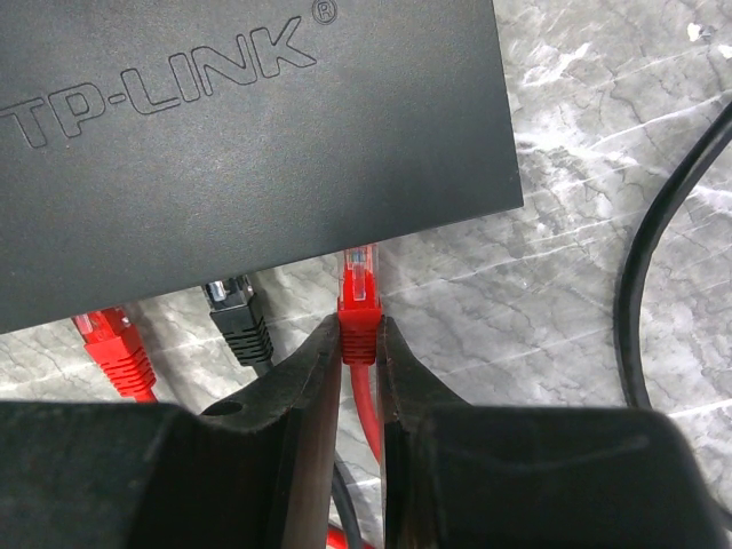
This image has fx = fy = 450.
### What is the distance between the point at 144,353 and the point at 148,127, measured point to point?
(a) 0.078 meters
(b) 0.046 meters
a

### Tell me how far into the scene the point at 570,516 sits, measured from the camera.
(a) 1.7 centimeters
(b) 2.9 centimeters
b

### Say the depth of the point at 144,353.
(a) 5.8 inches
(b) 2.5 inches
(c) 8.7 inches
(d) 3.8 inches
a

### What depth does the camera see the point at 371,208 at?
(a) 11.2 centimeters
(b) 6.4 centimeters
a

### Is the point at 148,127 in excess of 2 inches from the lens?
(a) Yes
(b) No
a

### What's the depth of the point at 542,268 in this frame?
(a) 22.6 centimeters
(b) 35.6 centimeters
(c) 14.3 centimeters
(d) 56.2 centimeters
c

